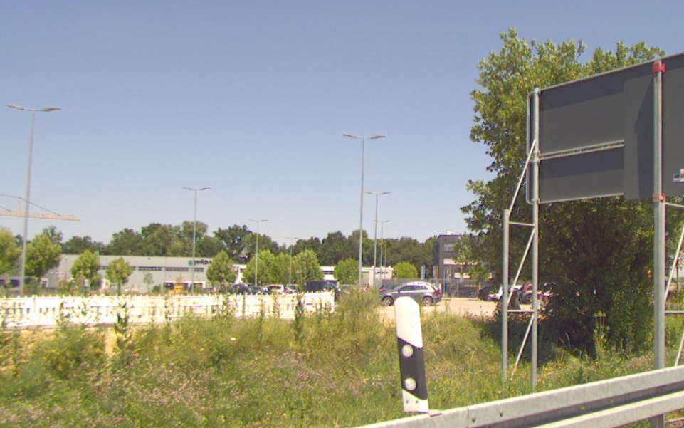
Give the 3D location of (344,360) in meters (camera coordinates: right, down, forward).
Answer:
(0.08, 2.83, 14.09)

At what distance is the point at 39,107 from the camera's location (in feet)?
125

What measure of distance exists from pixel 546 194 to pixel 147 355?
294 inches

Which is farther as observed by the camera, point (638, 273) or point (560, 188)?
point (638, 273)

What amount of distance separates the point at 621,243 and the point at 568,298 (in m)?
1.91

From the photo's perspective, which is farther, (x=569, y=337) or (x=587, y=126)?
(x=569, y=337)

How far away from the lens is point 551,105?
320 inches

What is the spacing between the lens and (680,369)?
8.29 metres

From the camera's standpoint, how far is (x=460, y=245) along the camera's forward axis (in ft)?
59.3

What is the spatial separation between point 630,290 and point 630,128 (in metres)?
13.4

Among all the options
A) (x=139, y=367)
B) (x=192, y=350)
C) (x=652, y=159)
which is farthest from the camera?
(x=192, y=350)

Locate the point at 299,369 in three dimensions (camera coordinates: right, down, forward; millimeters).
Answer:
(-748, 2704, 12694)

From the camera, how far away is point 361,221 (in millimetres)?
42959

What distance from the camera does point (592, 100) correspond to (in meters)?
7.63

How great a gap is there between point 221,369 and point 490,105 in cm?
897

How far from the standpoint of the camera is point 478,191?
719 inches

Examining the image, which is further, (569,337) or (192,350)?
(569,337)

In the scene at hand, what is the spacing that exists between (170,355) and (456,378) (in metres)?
5.64

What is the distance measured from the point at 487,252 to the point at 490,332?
198cm

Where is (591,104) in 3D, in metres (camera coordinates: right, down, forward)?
(2.76, -1.16, 7.64)

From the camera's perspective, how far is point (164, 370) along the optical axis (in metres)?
11.9

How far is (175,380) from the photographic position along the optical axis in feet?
38.2

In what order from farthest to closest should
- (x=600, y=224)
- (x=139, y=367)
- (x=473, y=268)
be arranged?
(x=473, y=268)
(x=600, y=224)
(x=139, y=367)
